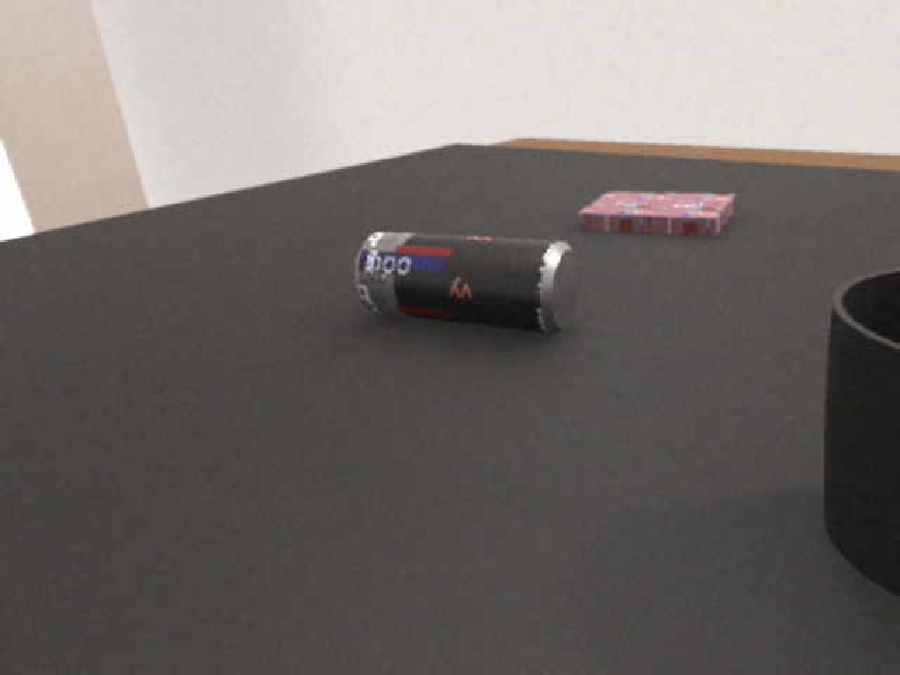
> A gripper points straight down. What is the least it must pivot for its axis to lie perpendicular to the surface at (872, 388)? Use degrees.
87 deg
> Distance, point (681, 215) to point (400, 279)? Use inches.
10.4 in
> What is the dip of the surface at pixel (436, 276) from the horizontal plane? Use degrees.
67 deg
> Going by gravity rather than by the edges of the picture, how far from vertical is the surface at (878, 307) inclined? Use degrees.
3 deg
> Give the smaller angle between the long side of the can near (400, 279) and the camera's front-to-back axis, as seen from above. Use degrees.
58 deg
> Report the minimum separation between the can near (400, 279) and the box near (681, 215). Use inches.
7.2 in
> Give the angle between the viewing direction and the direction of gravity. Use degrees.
66 deg
